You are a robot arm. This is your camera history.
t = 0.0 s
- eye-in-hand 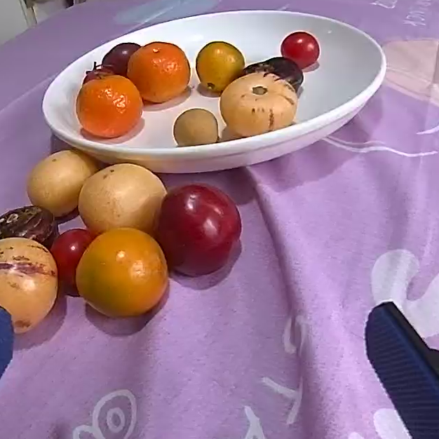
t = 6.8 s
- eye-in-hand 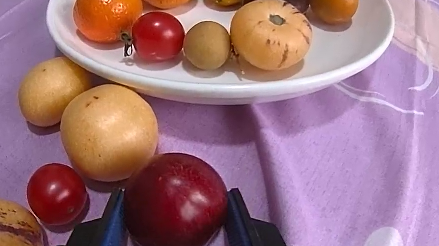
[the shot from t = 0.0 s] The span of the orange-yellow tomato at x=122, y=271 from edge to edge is 0.039 m.
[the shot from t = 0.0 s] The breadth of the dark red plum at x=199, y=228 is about 0.037 m.
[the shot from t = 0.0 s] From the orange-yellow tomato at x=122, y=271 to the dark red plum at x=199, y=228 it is 0.038 m.
